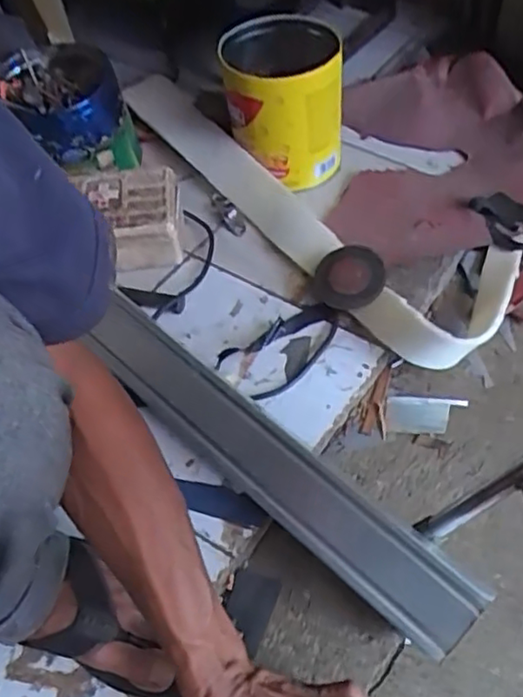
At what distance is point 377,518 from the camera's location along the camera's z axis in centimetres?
53.8

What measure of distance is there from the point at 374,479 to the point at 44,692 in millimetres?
364

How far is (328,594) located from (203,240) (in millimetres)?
478

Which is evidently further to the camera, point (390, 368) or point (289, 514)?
point (390, 368)

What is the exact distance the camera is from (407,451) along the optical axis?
656 mm

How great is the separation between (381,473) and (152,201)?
0.413 m

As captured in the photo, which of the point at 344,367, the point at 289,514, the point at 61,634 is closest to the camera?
the point at 61,634

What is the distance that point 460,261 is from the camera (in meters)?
0.802

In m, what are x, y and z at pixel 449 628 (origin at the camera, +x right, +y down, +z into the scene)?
(0.156, 0.232, 0.489)

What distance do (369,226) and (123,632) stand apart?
1.906 feet

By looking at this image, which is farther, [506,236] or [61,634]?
[506,236]

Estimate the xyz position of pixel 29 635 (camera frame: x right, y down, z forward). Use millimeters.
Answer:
(-195, 243, 525)

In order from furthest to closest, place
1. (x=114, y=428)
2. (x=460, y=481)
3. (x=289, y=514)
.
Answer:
1. (x=460, y=481)
2. (x=289, y=514)
3. (x=114, y=428)

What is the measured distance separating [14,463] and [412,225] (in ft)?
2.274

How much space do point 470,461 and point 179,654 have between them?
36.1cm

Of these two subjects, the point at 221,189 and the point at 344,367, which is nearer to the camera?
the point at 344,367

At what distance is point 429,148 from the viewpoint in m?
0.922

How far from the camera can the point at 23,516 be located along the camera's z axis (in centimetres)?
27.0

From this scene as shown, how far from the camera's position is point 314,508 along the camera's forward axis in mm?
564

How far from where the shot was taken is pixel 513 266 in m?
0.767

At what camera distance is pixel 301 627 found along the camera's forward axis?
21.90 inches

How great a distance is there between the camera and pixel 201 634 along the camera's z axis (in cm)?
43.7

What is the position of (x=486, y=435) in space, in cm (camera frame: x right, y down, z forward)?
(24.1, 9.3, 65.5)
